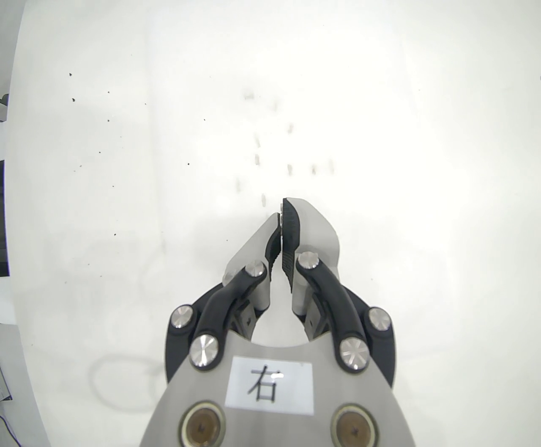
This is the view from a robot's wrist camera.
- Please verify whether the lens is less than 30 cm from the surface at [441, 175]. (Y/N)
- Y
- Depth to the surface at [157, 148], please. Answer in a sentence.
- The camera is 14.9 cm from the surface at [157, 148].
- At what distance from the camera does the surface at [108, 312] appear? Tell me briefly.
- About 14.5 cm from the camera.
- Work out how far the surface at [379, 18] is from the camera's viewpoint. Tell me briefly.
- 14.7 cm from the camera.
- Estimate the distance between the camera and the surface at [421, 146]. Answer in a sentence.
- I'd say 14.0 cm.
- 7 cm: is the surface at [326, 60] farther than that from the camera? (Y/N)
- Y
